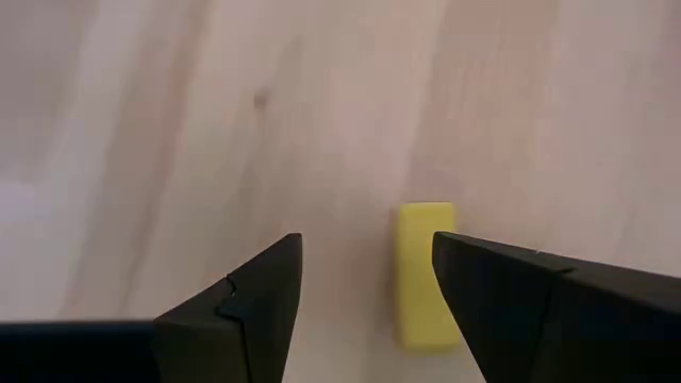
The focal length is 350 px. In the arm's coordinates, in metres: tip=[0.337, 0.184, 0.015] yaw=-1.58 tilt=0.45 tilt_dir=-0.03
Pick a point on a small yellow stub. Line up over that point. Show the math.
Small yellow stub: pixel (425, 276)
Where the gripper would land: (366, 243)
Gap right in the picture ≈ 0.021 m
Gap up in the picture ≈ -0.012 m
Picture right, in the arm's axes = (cos(yaw), sin(yaw)) = (cos(-1.58), sin(-1.58)) = (-0.009, -1.000)
Picture up, in the arm's axes = (-sin(yaw), cos(yaw)) = (1.000, -0.009)
Move = gap right × picture right + gap up × picture up = 0.021 × (-0.009, -1.000) + (-0.012) × (1.000, -0.009) = (-0.012, -0.021) m
Target = tip + move = (0.337, 0.184) + (-0.012, -0.021) = (0.325, 0.163) m
Length of the move = √((-0.012)² + (-0.021)²) = 0.024 m
Already lined up (within 0.02 m)? 0.024 ≥ 0.02, so no
